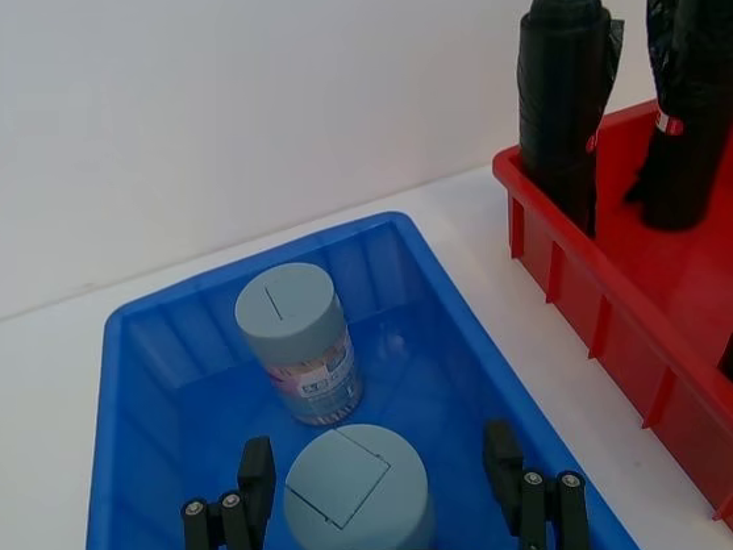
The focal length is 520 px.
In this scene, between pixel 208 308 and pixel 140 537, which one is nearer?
pixel 140 537

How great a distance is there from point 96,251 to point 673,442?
1.269 feet

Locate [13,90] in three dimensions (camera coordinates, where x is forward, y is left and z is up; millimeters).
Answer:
(306, 213, 112)

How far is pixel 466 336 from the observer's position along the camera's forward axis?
0.23 metres

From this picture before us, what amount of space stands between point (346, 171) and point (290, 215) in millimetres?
57

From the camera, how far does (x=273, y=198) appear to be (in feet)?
1.32

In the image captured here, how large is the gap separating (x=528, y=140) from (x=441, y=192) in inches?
5.53

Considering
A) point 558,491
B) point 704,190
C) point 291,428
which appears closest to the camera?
point 558,491

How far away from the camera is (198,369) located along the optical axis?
30.8 cm

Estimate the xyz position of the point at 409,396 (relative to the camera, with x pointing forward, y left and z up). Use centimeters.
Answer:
(28.8, -2.4, -6.7)

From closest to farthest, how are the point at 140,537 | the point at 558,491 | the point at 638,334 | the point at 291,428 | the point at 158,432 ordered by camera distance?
the point at 558,491 < the point at 140,537 < the point at 638,334 < the point at 158,432 < the point at 291,428

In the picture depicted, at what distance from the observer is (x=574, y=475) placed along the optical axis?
0.16 m

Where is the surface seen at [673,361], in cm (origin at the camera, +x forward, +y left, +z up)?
(20.4, -12.0, -3.4)

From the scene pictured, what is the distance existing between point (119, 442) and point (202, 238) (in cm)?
22.1

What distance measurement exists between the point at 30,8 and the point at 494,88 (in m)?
0.31

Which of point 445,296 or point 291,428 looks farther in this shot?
point 291,428

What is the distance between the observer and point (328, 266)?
0.29 meters

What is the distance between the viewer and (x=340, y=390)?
0.26 m

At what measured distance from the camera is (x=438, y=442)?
26.6cm

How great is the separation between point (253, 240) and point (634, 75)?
1.124 feet

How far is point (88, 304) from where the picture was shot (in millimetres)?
392

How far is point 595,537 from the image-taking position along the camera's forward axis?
158 millimetres

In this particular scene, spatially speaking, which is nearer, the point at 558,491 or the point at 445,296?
the point at 558,491
